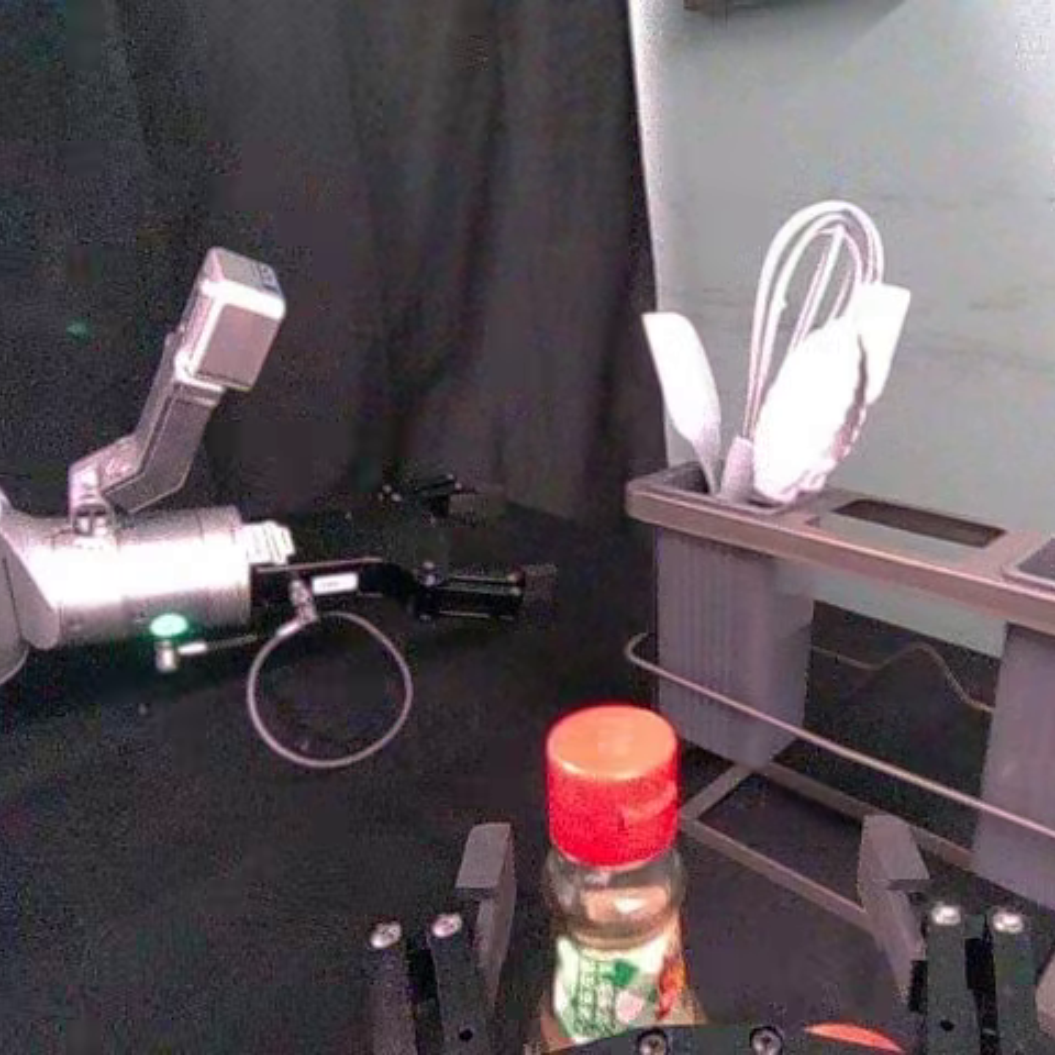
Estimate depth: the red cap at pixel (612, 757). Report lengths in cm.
18.9
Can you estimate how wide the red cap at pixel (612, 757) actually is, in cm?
2.8
